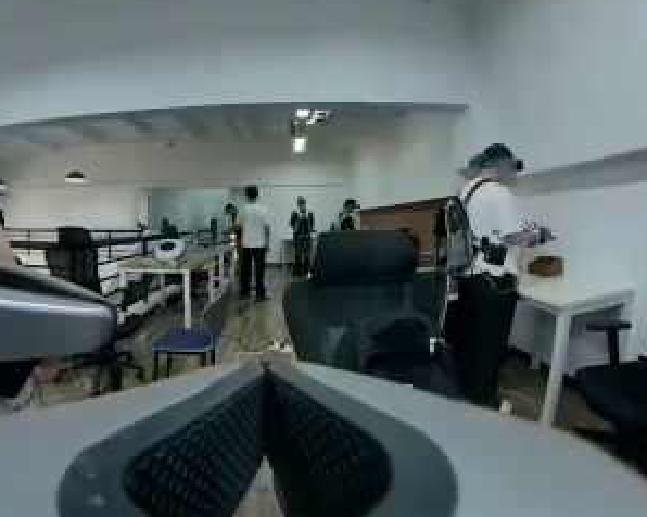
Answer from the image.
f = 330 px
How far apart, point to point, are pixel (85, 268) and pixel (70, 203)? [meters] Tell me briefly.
~3.43 m
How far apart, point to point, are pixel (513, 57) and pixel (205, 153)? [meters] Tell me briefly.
~4.53 m
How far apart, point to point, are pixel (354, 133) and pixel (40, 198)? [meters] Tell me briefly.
~5.72 m
